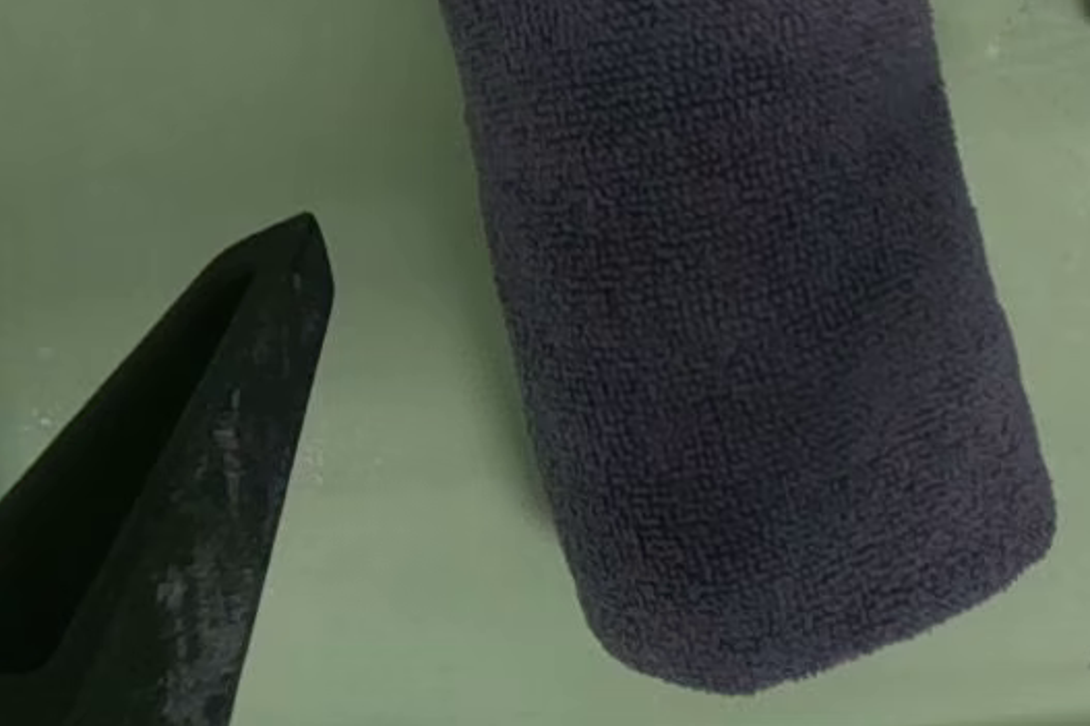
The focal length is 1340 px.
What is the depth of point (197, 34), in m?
0.187
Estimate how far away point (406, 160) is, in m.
0.192
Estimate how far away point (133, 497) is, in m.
0.086
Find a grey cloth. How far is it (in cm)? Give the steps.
Location: (778, 418)
Endpoints: (480, 187), (939, 77)
Span in the image = sqrt((939 - 480)^2 + (187 - 77)^2) = 472 px
Real span: about 5.6 cm
Depth = focal length * real span / span in the image = 1340 * 5.6 / 472 = 15.9 cm
